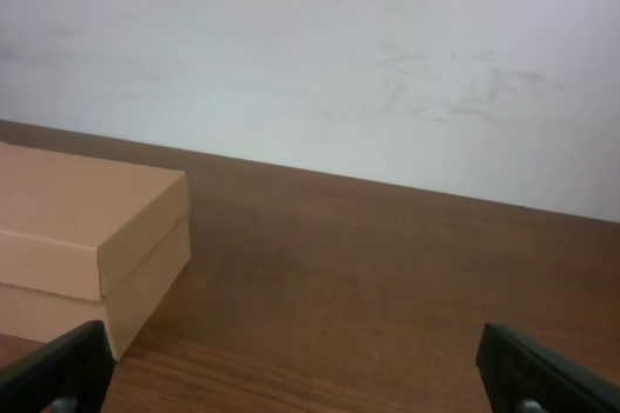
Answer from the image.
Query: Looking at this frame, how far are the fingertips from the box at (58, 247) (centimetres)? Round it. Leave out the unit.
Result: 21
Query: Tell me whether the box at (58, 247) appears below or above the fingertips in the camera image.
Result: above
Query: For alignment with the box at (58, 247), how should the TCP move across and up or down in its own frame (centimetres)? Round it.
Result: 15 left and 5 down
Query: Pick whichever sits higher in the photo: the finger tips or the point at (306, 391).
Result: the finger tips
